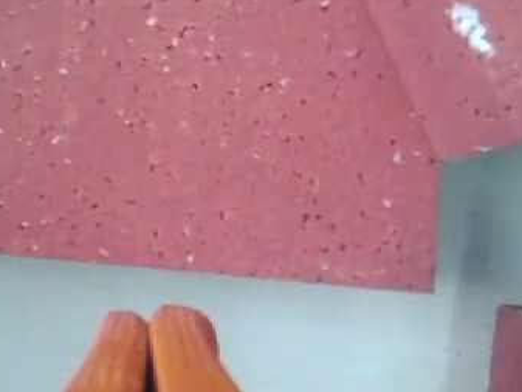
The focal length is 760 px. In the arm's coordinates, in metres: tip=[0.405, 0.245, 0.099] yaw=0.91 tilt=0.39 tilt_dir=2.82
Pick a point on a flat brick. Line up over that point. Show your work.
Flat brick: at (51, 56)
Going straight down, the gripper lands at: (198, 270)
Offset right in the image: about -0.035 m
Offset up in the image: about 0.059 m
Image right, in the arm's axes = (cos(yaw), sin(yaw)) = (cos(0.91), sin(0.91)) = (0.614, 0.790)
Image up, in the arm's axes = (-sin(yaw), cos(yaw)) = (-0.790, 0.614)
Move = offset right * image right + offset up * image up = -0.035 * (0.614, 0.790) + 0.059 * (-0.790, 0.614) = (-0.068, 0.009) m
Goal = tip + move = (0.405, 0.245) + (-0.068, 0.009) = (0.337, 0.254) m
Length of the move = sqrt((-0.068)^2 + 0.009^2) = 0.069 m
Already lined up (within 0.02 m)? 0.069 >= 0.02, so no
